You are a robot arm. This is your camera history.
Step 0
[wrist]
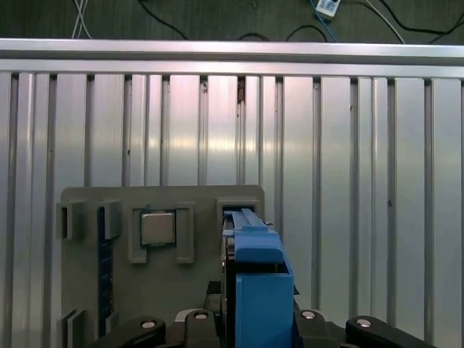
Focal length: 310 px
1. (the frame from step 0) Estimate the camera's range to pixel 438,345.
13 inches or so.
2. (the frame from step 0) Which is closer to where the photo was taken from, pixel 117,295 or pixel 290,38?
I'd say pixel 117,295.
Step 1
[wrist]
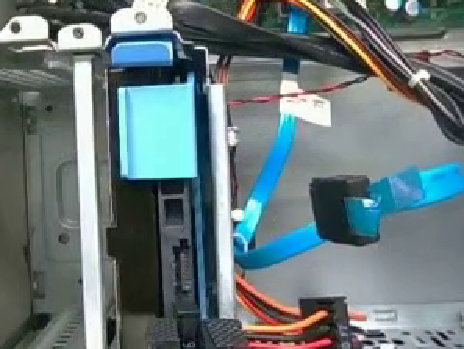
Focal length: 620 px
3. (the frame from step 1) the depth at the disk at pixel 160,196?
Close to 7 inches.
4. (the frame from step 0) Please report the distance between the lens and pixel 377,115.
Around 13 inches.
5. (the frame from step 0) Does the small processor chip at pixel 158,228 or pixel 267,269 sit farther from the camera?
The small processor chip at pixel 158,228 is farther.
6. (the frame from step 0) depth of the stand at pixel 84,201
That's 12 inches.
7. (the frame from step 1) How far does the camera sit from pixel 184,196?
Depth: 7 inches.
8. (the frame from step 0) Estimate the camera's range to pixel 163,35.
Roughly 46 inches from the viewpoint.
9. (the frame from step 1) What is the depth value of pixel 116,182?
It's about 7 inches away.
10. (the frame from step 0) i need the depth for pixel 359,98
Somewhere near 13 inches.
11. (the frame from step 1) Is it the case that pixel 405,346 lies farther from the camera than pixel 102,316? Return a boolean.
true
